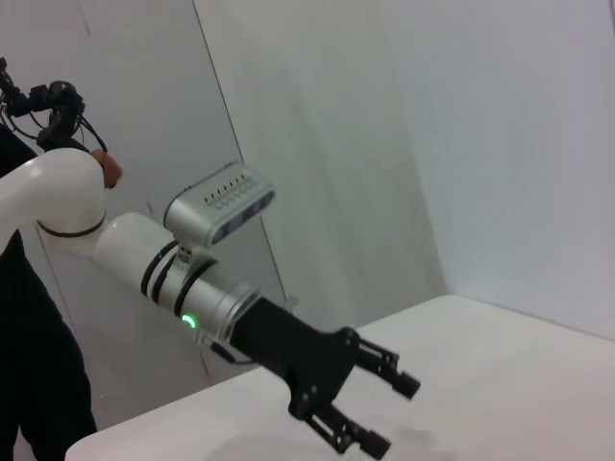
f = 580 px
Input: Distance of the spot at (167, 349) from the lens (metres)?
Output: 1.90
Input: How much more distant than the spot at (429, 178) is the spot at (308, 100) (metres)?
Output: 0.52
Input: Quick one: the spot at (245, 441) or the spot at (391, 74), which is farther out from the camera?
Output: spot at (391, 74)
Input: Can you estimate how far the spot at (308, 100) is from the spot at (429, 178) (metres)?
Output: 0.60
Input: Checking: how far is the spot at (95, 38) from my camera right now (metres)?
Output: 1.74
Input: depth from camera for the spot at (120, 346)
Give it in metres.
Output: 1.85
